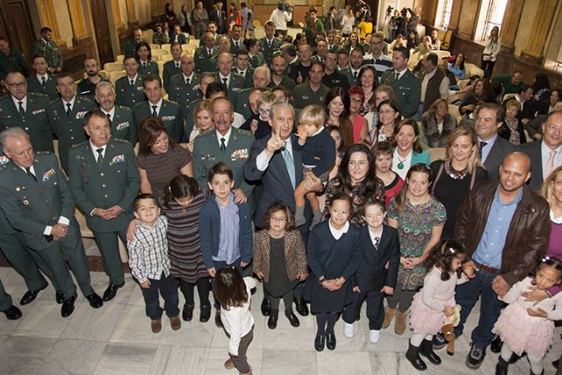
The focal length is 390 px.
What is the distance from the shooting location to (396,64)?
5332mm

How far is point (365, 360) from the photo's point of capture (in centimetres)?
313

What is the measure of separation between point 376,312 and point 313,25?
32.0 ft

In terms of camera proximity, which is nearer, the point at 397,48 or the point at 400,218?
the point at 400,218

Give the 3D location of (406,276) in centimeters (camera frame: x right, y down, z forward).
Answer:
(101, 72, 312)

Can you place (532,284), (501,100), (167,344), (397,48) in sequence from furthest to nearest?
(501,100) > (397,48) > (167,344) > (532,284)

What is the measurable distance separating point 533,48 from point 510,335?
8719 millimetres

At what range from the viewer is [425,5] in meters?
16.7

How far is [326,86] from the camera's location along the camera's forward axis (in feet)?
18.0

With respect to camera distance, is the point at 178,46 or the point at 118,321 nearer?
the point at 118,321

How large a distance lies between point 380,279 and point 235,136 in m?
1.71

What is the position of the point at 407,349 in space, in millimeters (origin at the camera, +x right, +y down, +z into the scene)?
(1038, 1329, 3164)

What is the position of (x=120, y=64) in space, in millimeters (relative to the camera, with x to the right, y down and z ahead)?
(-3486, -2674, 8414)

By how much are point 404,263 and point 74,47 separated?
10874 mm

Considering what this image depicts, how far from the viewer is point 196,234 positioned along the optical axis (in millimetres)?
3082

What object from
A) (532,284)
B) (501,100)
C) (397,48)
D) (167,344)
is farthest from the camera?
(501,100)

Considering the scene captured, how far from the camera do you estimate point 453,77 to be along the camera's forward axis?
797 centimetres

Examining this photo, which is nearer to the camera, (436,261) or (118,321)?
(436,261)

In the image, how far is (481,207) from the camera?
2.83 metres

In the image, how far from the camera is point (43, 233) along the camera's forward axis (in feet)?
10.5

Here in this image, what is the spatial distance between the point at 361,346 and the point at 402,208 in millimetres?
1242

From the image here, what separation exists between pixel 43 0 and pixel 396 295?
33.0 ft

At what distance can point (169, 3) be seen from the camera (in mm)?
16531
